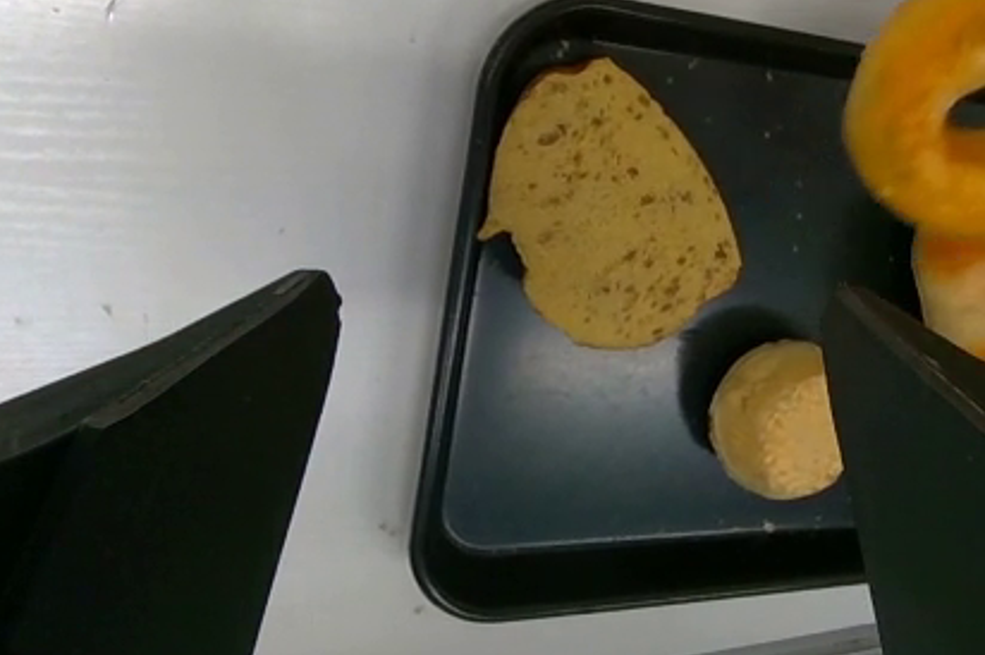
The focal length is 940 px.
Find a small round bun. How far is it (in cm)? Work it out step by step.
Pixel: (768, 417)
Edge pixels: (758, 348), (785, 498)
Apparent size = sqrt((785 - 758)^2 + (498 - 348)^2) = 152 px
Physical size ≈ 6.2 cm
Distance = focal length * physical size / apparent size = 940 * 6.2 / 152 = 38.3 cm
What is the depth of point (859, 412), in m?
0.13
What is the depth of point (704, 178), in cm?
34.7
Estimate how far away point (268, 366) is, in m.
0.12
